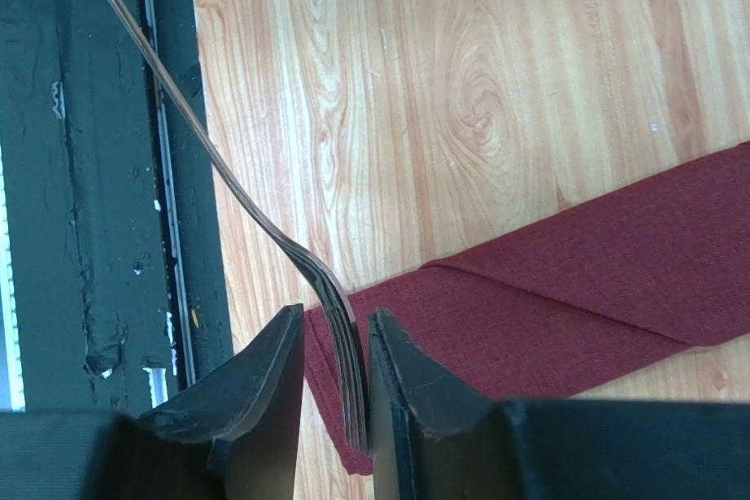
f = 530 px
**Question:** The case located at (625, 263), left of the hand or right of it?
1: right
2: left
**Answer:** 1

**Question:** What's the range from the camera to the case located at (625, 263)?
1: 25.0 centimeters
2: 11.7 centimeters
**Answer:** 1

